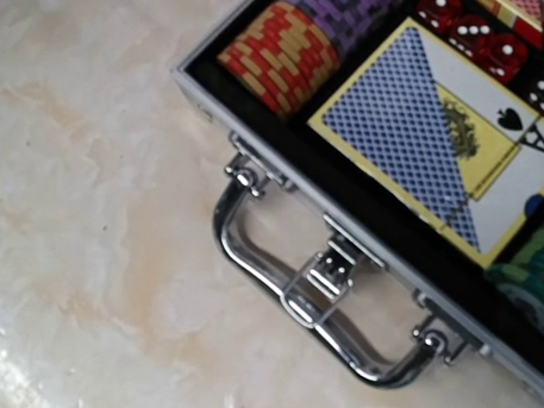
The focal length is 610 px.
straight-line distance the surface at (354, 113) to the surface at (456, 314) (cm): 8.7
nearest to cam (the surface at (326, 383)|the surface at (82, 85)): surface at (326, 383)
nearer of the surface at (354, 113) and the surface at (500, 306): surface at (500, 306)
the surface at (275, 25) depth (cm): 23.2
